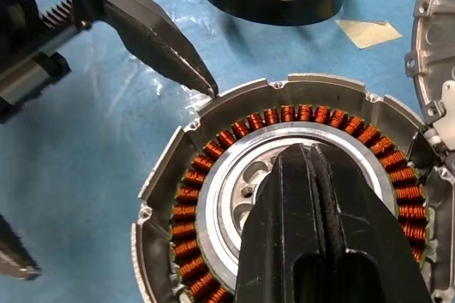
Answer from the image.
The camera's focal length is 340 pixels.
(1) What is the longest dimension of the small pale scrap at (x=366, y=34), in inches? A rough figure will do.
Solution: approximately 1 inch
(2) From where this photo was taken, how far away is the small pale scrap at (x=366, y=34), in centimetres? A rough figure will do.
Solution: approximately 18 centimetres
